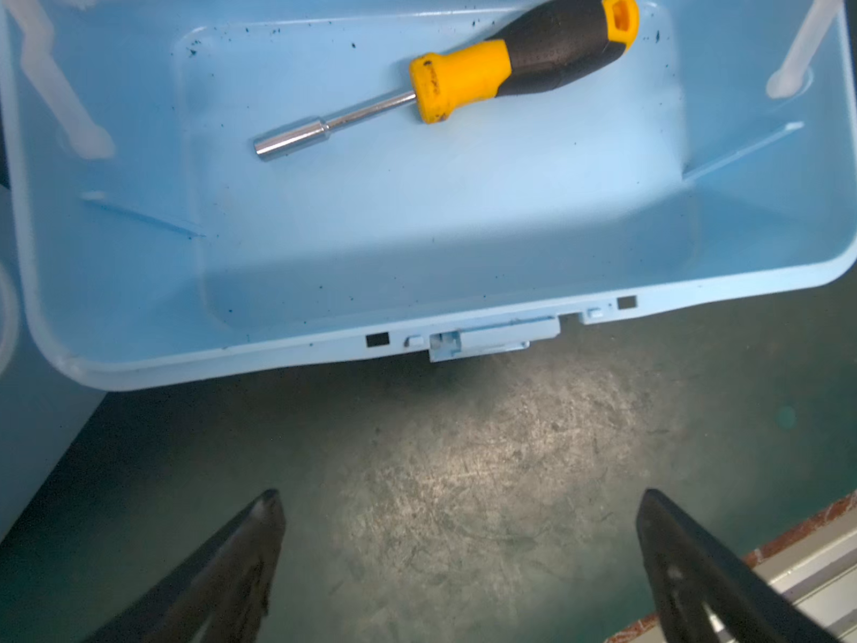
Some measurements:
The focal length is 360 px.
L/R of the yellow-handled screwdriver w.r.t. gripper: Right.
Cam-frame end effector up/down to face the yellow-handled screwdriver: Up.
